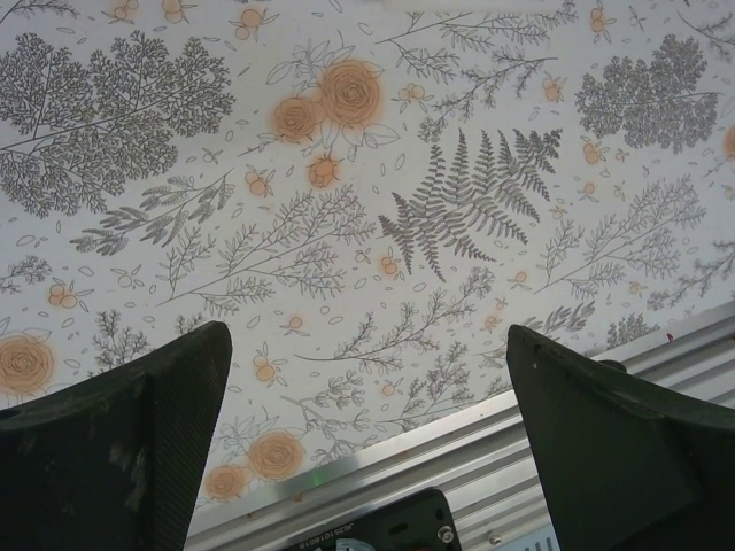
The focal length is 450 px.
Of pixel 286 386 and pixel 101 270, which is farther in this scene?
pixel 286 386

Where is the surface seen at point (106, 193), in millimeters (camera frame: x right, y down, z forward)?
(-165, -53, 287)

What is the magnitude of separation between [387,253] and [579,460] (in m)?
0.238

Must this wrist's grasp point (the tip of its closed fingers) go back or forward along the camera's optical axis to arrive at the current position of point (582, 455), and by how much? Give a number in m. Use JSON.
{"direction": "back", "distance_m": 0.048}

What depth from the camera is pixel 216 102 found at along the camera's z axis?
0.292 metres

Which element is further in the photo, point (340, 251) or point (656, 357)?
point (656, 357)

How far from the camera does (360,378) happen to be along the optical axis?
1.120 ft

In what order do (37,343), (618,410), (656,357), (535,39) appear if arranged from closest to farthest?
(618,410), (37,343), (535,39), (656,357)

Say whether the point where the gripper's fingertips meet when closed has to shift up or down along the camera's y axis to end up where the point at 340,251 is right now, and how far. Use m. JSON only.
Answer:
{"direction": "up", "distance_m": 0.036}

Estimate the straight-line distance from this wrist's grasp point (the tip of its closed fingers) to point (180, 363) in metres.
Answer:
0.062

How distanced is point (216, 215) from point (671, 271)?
0.375 meters

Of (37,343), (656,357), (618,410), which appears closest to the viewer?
(618,410)

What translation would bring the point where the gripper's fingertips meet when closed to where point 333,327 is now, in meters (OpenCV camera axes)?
(-0.023, 0.019, 0.182)

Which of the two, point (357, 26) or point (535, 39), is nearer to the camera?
point (357, 26)

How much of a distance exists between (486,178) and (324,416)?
0.712 ft

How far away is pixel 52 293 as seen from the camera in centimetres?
29.0

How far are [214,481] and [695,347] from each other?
0.426m

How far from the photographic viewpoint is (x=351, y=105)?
30.9 centimetres

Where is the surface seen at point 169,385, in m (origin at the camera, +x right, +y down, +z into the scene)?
(-0.043, 0.024, 0.099)

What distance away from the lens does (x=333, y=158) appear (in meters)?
0.313

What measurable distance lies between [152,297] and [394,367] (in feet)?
0.594

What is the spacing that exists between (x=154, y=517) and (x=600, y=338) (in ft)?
1.233

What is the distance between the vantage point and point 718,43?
358 mm

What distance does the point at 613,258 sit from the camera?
14.54 inches

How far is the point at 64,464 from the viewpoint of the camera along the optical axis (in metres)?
0.064

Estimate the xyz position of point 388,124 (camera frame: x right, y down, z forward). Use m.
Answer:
(0.018, -0.107, 0.316)

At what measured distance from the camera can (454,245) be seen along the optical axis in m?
0.340
